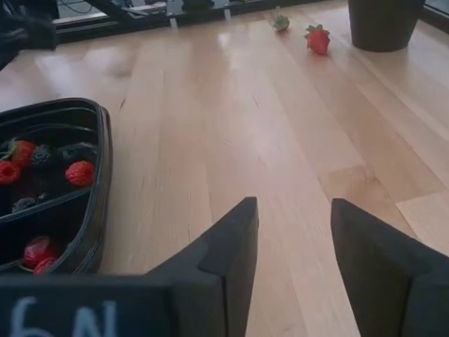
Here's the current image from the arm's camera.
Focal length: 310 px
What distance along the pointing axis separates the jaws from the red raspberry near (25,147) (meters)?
0.185
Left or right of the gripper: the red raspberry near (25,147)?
left
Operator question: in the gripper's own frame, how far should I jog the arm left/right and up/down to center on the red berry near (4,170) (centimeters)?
left 25.5, then down 4.7
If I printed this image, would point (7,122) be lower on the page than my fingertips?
no
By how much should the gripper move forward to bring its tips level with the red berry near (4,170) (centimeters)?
16.4
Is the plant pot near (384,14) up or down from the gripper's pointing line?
up
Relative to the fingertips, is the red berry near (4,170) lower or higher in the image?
higher
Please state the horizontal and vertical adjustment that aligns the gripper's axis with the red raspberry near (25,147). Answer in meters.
left 0.246, then down 0.031
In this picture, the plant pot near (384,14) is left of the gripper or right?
right
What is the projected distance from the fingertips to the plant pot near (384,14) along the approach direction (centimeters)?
34.4
